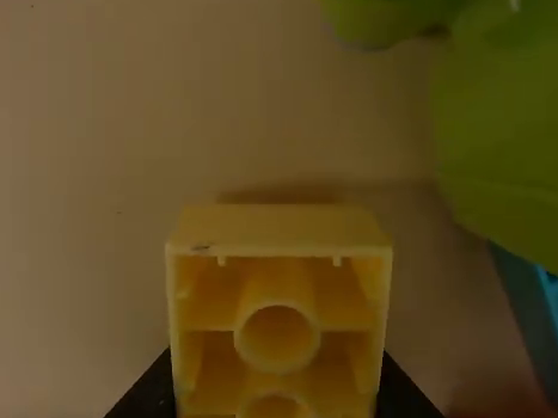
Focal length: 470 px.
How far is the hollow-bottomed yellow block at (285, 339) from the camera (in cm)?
7.0
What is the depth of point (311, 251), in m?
0.066
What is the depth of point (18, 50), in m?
0.082
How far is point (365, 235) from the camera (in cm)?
7.0
